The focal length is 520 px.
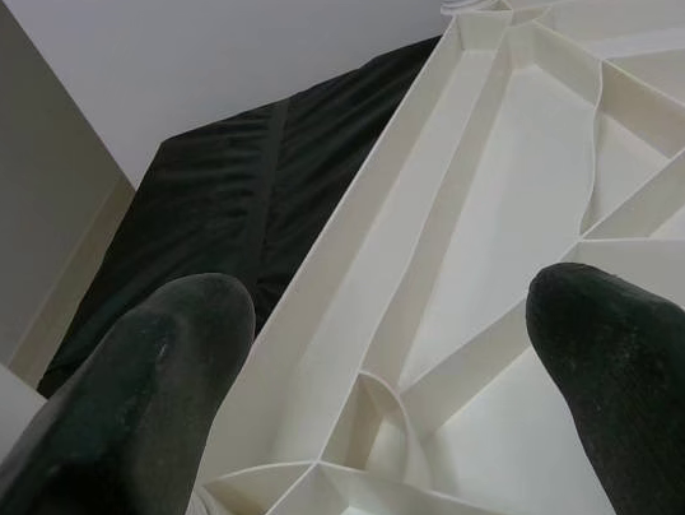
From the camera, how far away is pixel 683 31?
303mm

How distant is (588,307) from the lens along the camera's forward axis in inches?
3.20

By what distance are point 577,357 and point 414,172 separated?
22.9cm

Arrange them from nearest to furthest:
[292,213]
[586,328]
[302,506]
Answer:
[586,328], [302,506], [292,213]

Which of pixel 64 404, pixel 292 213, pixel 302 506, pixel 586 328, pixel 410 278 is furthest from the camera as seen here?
pixel 292 213

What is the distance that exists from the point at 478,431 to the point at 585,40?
29.5 cm

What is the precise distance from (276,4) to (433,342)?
400 mm

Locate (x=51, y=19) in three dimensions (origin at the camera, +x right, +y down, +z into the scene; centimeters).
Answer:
(-28.5, -23.3, 49.9)

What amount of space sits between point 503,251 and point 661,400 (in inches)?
6.49

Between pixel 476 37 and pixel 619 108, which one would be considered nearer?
pixel 619 108

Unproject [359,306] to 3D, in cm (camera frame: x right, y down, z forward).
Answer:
(0.8, 2.2, 23.5)

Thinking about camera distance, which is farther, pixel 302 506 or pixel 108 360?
pixel 302 506

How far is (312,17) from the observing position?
484mm

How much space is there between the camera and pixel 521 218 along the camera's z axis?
23.5 cm

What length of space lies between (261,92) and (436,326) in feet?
1.303

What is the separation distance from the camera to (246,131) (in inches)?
19.12

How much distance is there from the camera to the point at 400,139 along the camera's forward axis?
0.314m

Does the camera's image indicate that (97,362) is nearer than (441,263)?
Yes

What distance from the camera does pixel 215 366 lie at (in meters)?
0.085

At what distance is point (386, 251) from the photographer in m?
0.257

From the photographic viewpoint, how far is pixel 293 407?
20.7 cm

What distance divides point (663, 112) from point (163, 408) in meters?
0.266

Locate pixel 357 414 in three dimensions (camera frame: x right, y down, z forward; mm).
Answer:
(6, 56, 184)
